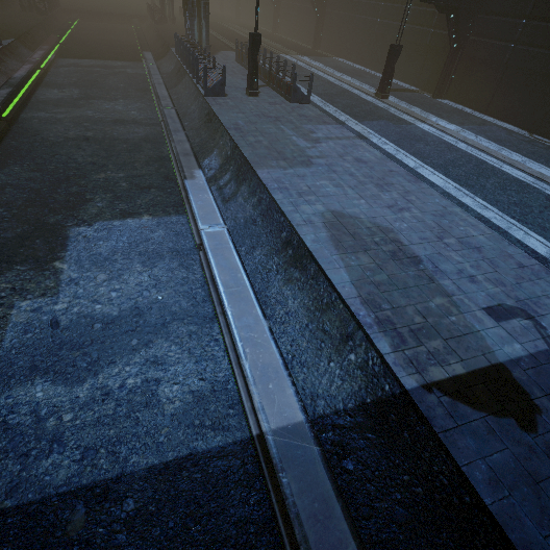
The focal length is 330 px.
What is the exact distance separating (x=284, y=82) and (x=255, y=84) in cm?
152

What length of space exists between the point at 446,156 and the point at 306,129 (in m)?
5.32

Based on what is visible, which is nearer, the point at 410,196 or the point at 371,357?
the point at 371,357

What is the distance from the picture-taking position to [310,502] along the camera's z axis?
379 cm

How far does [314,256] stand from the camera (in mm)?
6920

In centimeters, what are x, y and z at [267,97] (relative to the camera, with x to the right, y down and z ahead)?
(-39, -878, 1675)

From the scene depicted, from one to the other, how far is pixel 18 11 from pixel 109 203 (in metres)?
39.8

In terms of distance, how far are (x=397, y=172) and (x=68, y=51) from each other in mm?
29094

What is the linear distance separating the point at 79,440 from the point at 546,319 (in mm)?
8047

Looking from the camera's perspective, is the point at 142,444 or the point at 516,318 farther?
the point at 516,318

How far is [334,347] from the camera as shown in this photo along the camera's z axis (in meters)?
5.83

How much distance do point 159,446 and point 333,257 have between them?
4596 millimetres

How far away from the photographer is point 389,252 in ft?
23.9

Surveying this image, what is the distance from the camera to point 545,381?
5.04 m

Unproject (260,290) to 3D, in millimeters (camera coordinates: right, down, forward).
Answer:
(-313, 343, 7368)

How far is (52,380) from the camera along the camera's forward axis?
17.6 feet

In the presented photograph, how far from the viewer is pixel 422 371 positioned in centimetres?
494

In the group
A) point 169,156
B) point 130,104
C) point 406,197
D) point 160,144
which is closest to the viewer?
point 406,197

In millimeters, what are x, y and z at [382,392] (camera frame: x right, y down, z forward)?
(1614, 1761, 4974)

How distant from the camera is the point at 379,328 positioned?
5522 mm

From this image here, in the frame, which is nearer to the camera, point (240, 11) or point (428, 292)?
point (428, 292)

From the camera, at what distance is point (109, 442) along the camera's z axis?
4737mm

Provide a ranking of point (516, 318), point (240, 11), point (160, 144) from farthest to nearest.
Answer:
point (240, 11)
point (160, 144)
point (516, 318)
